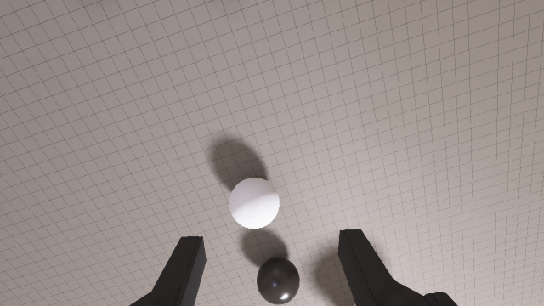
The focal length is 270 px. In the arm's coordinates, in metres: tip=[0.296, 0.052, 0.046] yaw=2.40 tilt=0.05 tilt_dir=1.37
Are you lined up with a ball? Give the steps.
Ball: pixel (254, 202)
Going straight down, the gripper lands at: (265, 154)
Gap right in the image ≈ -0.009 m
Gap up in the image ≈ -0.021 m
Image right, in the arm's axes = (cos(yaw), sin(yaw)) = (cos(2.40), sin(2.40)) = (-0.737, 0.675)
Image up, in the arm's axes = (-sin(yaw), cos(yaw)) = (-0.675, -0.737)
Move = gap right · image right + gap up · image up = -0.009 · (-0.737, 0.675) + (-0.021) · (-0.675, -0.737) = (0.021, 0.009) m
New position = tip + move = (0.296, 0.052) + (0.021, 0.009) = (0.317, 0.061) m
Distance to move = √(0.021² + 0.009²) = 0.023 m
Lined up (within 0.02 m)? 0.023 ≥ 0.02, so no
